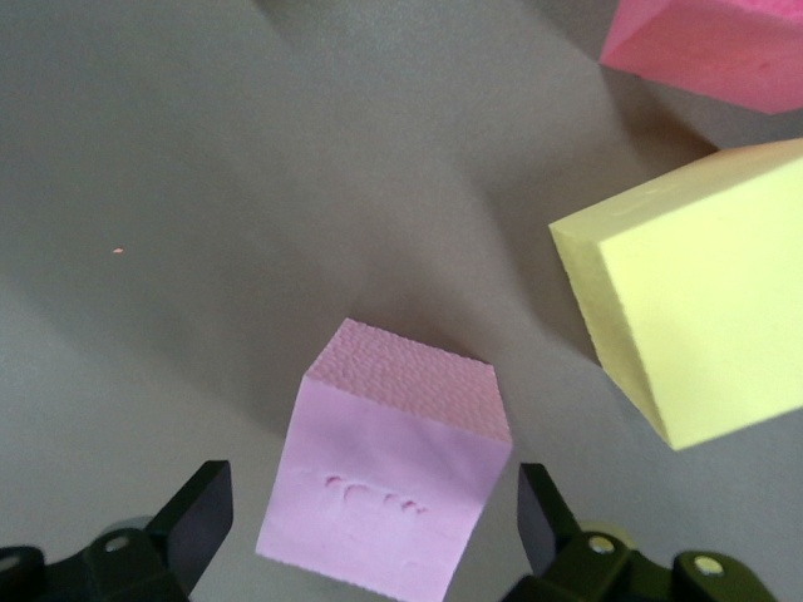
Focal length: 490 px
If image x increased to the left instead, would the x of the yellow block at (684, 264) minus the x of the pale pink block at (394, 457) be negative or positive?
Options: negative | positive
negative
With respect to the yellow block at (684, 264), does a leftward slide of the gripper in the camera image move it toward it or away from it?
Options: toward it | away from it
away from it
